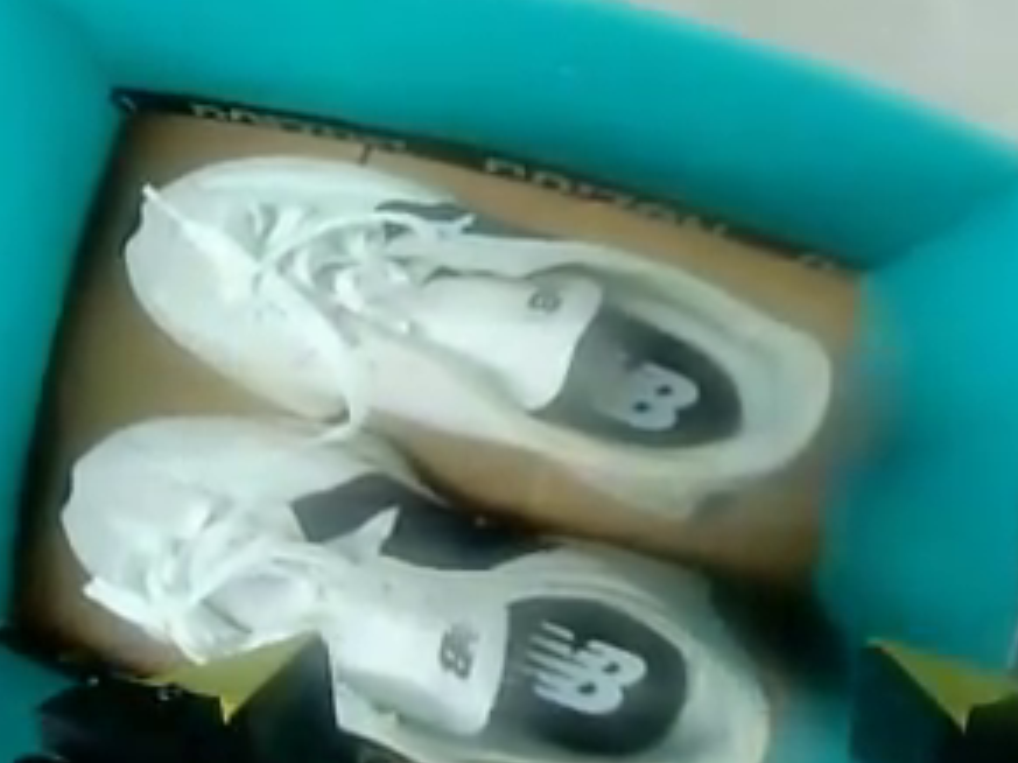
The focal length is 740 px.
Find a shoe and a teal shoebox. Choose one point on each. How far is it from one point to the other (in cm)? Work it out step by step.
Shoe: at (330, 285), depth ≈ 23.5 cm
Teal shoebox: at (585, 85), depth ≈ 24.0 cm
Difference in the image plane ≈ 11.0 cm
Depth difference = 24.0 − 23.5 = 0.5 cm
Distance = √(difference in the image plane² + depth difference²) = √(11.0² + 0.5²) = 11.0 cm
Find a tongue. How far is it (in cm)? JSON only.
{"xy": [502, 323], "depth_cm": 23.5}
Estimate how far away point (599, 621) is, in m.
0.28
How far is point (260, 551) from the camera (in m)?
0.22
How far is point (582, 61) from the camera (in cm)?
22.6
